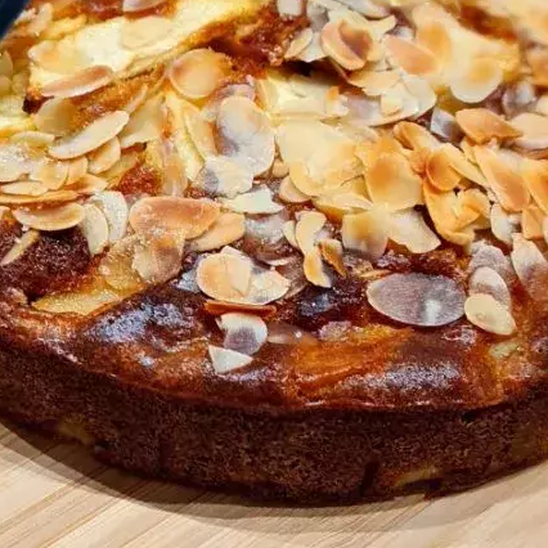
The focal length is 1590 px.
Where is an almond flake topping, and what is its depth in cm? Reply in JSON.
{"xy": [90, 137], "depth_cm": 37.8}
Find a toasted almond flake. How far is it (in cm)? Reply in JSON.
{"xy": [417, 299], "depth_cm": 35.7}
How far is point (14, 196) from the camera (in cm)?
36.9
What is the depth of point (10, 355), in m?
0.35
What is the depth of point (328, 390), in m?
0.34
